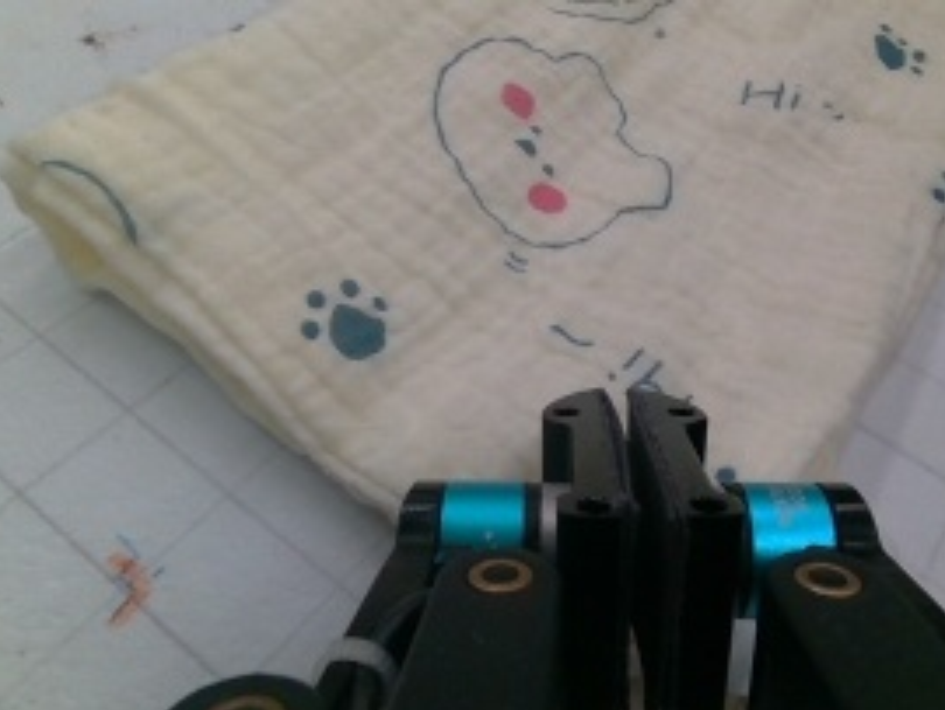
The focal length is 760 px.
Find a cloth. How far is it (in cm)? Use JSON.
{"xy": [453, 208], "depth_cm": 14.9}
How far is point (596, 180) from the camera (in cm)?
16.4
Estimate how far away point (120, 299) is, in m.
0.137
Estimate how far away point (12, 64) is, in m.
0.168
